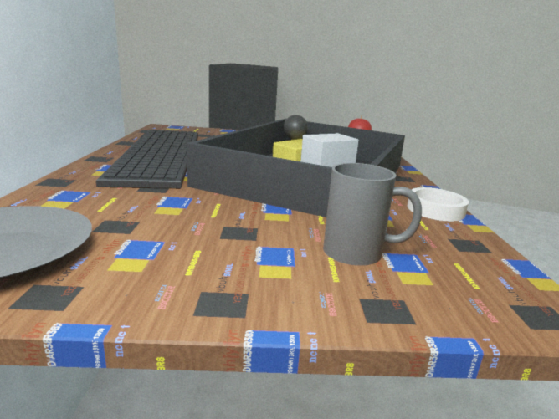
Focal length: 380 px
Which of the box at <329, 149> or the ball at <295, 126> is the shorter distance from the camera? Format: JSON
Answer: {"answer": "box"}
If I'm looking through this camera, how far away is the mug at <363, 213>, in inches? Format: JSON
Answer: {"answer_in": 16.4}
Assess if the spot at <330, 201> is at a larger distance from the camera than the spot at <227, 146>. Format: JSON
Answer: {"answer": false}
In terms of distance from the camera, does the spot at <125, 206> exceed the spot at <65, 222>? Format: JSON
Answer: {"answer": true}
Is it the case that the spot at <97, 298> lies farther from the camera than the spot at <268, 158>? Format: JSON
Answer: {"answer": false}
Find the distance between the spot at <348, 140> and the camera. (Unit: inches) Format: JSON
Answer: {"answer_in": 30.2}
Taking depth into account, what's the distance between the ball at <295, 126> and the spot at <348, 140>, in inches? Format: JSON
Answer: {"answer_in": 5.8}
